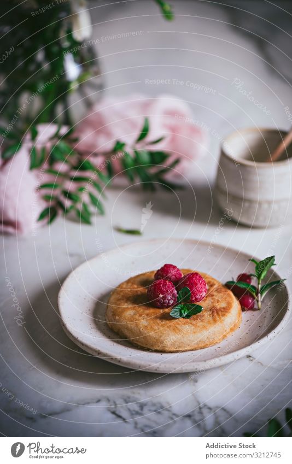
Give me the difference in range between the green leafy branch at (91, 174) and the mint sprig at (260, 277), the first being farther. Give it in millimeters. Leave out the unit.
194
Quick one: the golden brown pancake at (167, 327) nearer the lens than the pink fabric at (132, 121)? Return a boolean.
true
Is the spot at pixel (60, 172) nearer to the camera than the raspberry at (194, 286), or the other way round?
raspberry at (194, 286)
